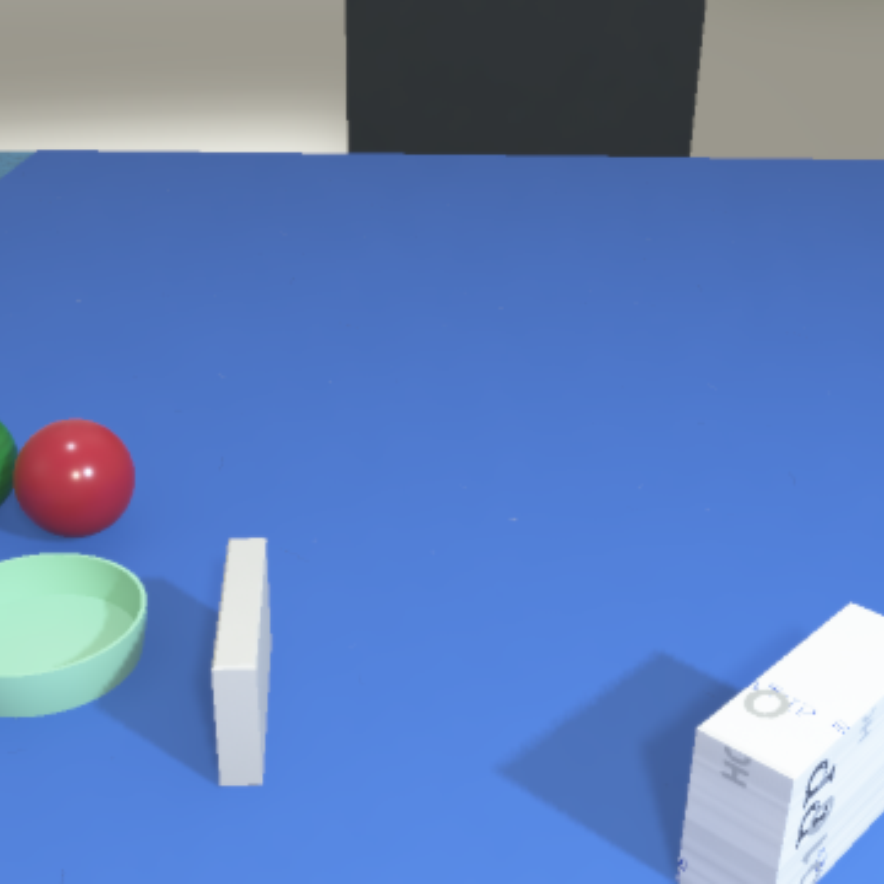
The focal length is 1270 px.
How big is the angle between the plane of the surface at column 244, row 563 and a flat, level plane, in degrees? 0°
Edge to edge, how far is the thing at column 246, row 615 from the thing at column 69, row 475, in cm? 7.6cm
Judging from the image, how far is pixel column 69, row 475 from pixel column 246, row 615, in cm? 12.0cm
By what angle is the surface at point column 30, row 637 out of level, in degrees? 0°
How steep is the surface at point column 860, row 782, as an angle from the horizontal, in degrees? 90°
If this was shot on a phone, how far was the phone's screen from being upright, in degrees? 26°
